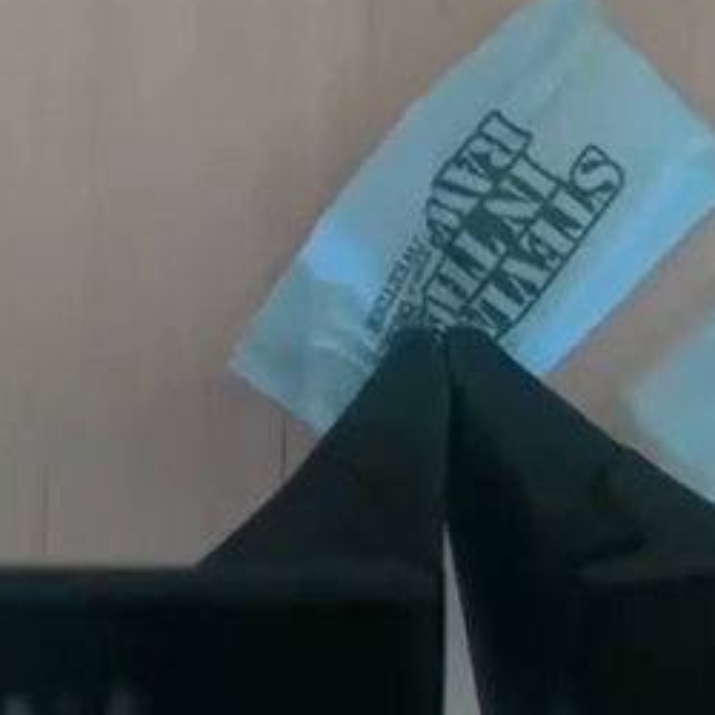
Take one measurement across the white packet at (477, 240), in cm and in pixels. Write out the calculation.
Actual size ≈ 5.1 cm
Edge pixels: (302, 416), (650, 68)
Size in the image = sqrt((650 - 302)^2 + (416 - 68)^2) = 492 px
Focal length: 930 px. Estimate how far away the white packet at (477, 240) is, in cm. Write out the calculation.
Distance from the camera = focal length * actual size / size in the image = 930 * 5.1 / 492 = 9.6 cm
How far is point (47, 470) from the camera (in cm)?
9.3
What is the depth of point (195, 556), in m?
0.095
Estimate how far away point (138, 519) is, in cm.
9.4
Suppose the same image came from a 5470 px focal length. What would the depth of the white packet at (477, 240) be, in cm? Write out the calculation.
Distance from the camera = focal length * actual size / size in the image = 5470 * 5.1 / 492 = 56.7 cm
